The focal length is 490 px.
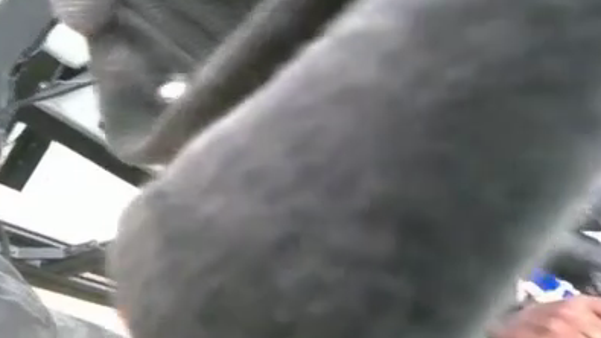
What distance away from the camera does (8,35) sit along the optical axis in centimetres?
45.1

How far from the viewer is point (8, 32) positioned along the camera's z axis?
1.479ft

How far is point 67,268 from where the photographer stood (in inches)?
20.33

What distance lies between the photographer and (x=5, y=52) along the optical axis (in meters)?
0.449

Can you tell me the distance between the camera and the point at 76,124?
800mm

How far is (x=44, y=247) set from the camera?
0.523 metres

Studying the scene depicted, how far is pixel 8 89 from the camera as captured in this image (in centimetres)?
44.8

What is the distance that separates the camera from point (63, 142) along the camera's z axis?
81.2 centimetres

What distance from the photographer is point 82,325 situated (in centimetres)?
42.8
